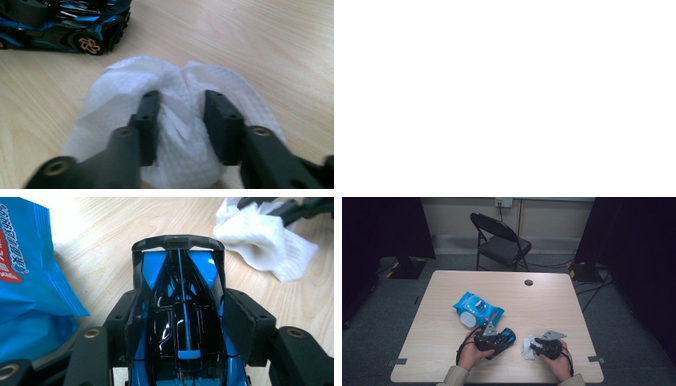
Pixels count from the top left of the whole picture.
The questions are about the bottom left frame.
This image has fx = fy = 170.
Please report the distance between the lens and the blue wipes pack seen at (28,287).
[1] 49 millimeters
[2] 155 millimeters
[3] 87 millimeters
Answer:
3
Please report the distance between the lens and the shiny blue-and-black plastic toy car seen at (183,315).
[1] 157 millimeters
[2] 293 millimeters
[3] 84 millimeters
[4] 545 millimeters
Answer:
3
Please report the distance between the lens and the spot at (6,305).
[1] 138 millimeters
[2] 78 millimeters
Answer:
2
